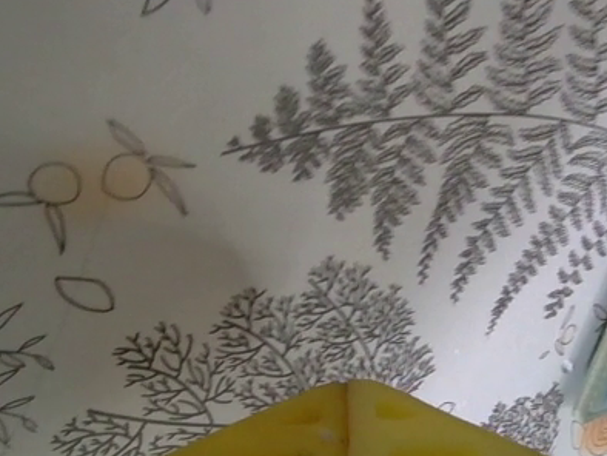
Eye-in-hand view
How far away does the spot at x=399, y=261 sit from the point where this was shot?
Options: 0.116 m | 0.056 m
0.116 m
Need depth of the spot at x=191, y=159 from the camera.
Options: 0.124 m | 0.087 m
0.087 m
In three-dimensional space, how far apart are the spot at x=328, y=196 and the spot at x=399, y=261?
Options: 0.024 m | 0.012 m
0.024 m
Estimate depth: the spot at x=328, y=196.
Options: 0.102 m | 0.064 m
0.102 m
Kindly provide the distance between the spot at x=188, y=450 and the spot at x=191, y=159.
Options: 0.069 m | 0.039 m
0.039 m
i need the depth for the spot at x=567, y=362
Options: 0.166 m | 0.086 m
0.166 m
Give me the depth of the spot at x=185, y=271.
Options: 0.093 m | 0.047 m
0.093 m
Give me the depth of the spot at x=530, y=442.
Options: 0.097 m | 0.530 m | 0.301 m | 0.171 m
0.171 m
